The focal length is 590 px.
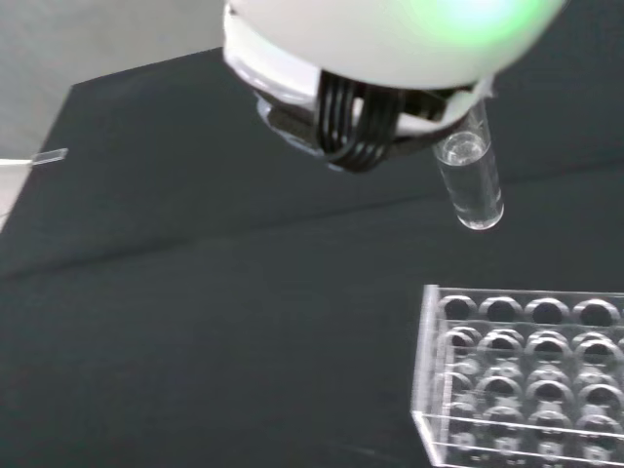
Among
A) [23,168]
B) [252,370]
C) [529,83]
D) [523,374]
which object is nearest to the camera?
[523,374]

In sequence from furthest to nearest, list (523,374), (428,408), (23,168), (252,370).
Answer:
1. (23,168)
2. (252,370)
3. (523,374)
4. (428,408)

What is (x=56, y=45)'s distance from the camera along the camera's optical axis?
3.128ft

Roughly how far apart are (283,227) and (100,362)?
0.183 m

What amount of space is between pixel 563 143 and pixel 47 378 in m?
0.458

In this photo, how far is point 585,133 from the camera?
48.7 centimetres

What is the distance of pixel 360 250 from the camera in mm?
476

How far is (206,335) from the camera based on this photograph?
1.528 feet

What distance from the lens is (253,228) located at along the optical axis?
527mm

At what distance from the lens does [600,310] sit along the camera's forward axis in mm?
386

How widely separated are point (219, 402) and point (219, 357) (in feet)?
0.119

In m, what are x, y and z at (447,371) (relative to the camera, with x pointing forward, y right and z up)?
(0.388, 0.086, -0.089)

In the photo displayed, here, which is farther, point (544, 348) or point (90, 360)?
point (90, 360)

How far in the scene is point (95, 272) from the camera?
1.802ft

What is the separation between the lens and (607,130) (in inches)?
18.97

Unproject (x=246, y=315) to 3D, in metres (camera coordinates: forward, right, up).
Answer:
(0.467, -0.054, -0.063)

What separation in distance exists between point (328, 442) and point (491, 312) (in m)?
0.138

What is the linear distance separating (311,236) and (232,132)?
188mm

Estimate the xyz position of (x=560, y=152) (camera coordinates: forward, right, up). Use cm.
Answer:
(48.1, 19.7, 6.6)

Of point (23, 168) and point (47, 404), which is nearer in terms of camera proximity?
point (47, 404)

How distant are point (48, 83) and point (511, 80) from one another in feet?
2.577

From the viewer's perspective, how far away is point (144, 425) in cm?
43.0

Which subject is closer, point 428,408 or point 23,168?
point 428,408
